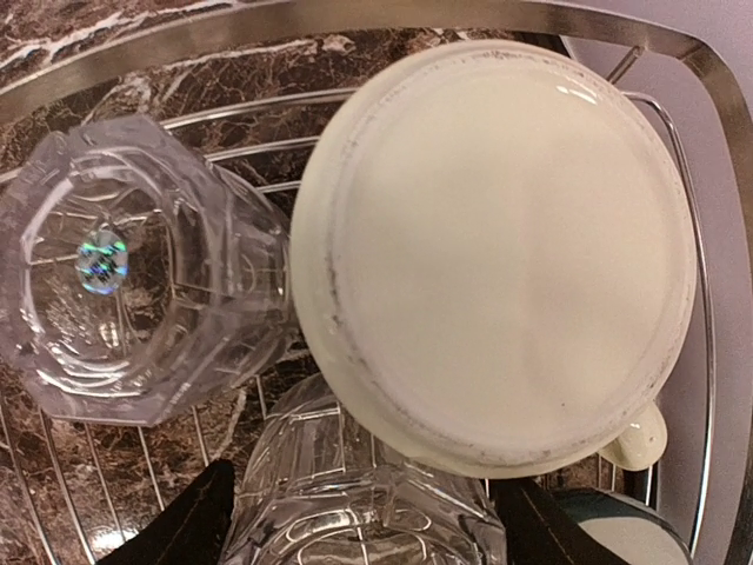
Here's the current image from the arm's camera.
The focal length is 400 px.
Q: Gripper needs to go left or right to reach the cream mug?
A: right
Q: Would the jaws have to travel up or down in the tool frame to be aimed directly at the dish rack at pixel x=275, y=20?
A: up
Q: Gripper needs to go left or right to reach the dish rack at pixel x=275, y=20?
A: left
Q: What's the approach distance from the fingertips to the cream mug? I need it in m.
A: around 0.008 metres
